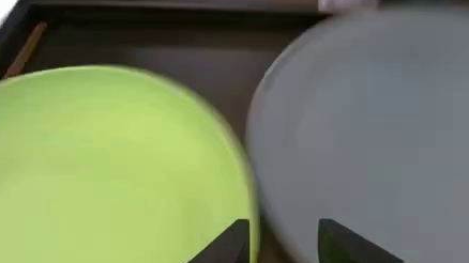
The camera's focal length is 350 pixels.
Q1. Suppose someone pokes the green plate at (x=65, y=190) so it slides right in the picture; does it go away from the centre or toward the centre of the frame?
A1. toward the centre

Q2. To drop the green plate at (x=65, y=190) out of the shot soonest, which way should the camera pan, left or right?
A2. right

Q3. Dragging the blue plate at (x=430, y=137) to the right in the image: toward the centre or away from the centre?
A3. away from the centre

